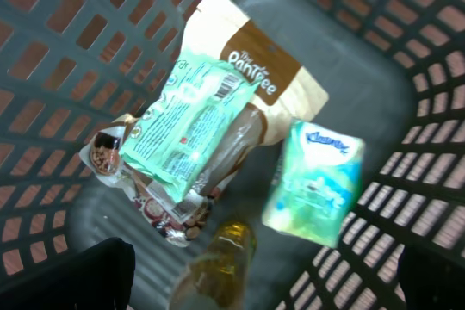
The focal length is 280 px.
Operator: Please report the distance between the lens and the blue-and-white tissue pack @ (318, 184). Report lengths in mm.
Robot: 176 millimetres.
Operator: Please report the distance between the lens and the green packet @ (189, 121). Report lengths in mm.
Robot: 238 millimetres.
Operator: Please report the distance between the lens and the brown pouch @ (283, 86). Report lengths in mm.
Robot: 263 millimetres.
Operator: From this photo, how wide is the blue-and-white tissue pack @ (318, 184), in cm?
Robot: 5.5 centimetres.
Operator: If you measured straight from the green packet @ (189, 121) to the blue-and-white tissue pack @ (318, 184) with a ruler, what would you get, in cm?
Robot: 12.5 centimetres.
